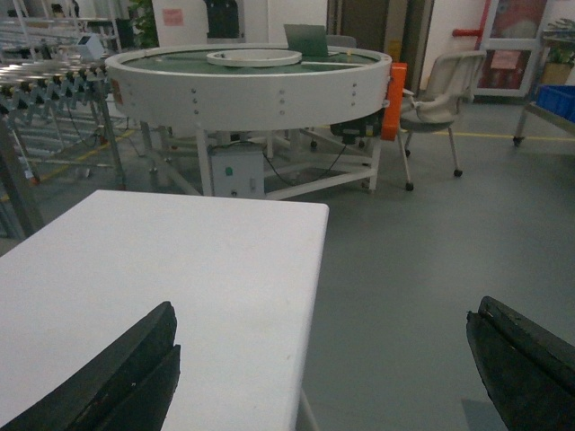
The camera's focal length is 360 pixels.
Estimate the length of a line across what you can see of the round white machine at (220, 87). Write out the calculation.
Actual span: about 141.9 cm
Endpoints: (112, 87), (386, 87)
Apparent span = 386 - 112 = 274 px
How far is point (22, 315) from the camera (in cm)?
45.2
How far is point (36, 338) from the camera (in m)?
0.421
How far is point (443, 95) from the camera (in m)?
2.266
